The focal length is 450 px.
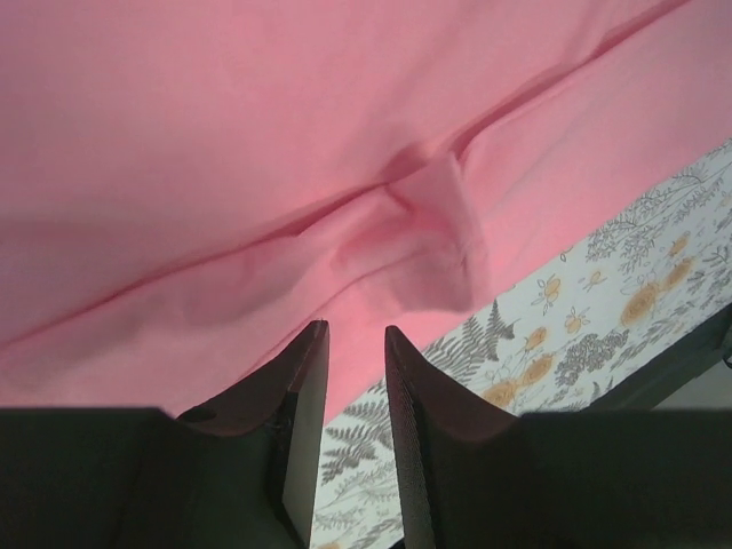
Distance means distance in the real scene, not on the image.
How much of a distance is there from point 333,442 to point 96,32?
22.6 centimetres

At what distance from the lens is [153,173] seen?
13.7 cm

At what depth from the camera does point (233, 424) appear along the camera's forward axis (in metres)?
0.07

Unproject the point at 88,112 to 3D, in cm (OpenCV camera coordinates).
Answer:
(-7.4, -4.6, 12.2)

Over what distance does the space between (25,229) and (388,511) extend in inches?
12.54

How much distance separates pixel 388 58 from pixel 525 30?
0.204 ft

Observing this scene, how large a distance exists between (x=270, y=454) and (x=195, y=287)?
114 mm

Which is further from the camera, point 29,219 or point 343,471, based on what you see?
point 343,471

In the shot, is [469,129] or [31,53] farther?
[469,129]

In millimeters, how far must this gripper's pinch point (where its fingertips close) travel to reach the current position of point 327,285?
37

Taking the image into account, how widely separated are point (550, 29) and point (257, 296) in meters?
0.16

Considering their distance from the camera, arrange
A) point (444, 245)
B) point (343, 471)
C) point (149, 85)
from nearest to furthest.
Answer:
point (149, 85) → point (444, 245) → point (343, 471)

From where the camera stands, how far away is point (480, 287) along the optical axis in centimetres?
18.3

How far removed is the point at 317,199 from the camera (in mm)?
167

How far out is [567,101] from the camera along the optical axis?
0.651 feet

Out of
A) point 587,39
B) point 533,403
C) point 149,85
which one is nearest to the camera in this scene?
point 149,85

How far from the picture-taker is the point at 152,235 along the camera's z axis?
0.477ft

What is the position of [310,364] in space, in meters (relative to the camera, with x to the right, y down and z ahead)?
(-0.011, 0.020, 0.104)

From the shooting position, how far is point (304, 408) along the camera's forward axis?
0.09 m

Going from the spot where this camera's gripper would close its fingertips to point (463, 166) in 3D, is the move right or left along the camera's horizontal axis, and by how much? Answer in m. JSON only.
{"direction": "right", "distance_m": 0.045}

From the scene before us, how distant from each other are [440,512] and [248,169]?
125mm

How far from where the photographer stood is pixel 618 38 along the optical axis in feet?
0.65

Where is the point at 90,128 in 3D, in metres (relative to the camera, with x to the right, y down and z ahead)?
(-0.074, -0.042, 0.124)

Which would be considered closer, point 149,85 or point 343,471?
point 149,85

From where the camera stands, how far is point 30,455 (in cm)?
3.1

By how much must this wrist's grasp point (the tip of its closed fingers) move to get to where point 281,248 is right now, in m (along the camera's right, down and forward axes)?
(-0.026, -0.029, 0.016)

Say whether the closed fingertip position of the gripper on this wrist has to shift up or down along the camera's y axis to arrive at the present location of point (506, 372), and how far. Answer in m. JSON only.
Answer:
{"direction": "down", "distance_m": 0.048}
